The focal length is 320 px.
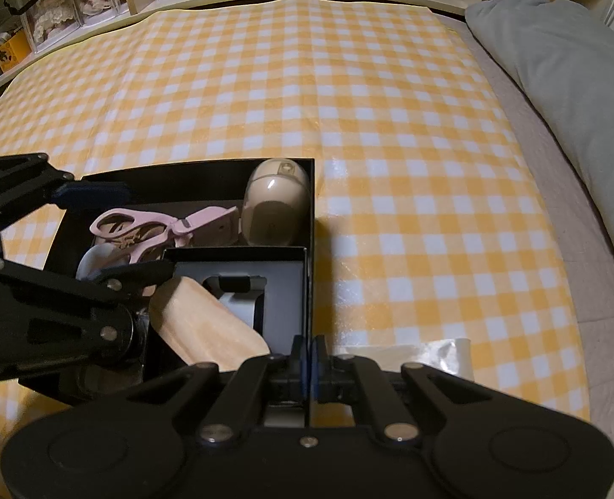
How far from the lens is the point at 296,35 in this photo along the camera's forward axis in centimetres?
42.3

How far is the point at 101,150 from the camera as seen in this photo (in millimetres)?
333

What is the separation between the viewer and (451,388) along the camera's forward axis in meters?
0.074

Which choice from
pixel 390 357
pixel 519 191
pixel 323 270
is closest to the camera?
pixel 390 357

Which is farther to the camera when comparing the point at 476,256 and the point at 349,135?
the point at 349,135

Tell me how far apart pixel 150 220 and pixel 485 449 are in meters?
0.223

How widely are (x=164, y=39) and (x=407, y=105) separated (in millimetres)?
414

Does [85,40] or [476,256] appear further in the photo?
[85,40]

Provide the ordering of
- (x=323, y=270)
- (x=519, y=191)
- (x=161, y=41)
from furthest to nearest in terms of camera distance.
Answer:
(x=161, y=41)
(x=519, y=191)
(x=323, y=270)

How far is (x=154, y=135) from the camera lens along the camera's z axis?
0.342 meters

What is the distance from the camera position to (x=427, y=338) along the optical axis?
247 mm

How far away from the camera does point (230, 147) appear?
1.083 ft

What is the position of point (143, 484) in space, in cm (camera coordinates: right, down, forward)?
(-2.7, 3.7, 3.6)

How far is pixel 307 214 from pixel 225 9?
1.686 ft

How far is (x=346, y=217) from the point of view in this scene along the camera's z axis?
0.295 m

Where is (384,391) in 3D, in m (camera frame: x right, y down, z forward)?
(0.019, 0.035, 0.072)

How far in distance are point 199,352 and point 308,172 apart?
5.98 inches

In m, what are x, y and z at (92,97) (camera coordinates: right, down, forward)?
(-0.335, -0.243, 0.375)

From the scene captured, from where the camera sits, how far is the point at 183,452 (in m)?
0.046

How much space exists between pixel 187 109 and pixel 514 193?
16.26 inches

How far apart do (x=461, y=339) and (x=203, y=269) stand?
21.6 cm

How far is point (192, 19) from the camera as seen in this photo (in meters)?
0.452

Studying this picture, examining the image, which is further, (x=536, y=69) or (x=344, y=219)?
(x=536, y=69)
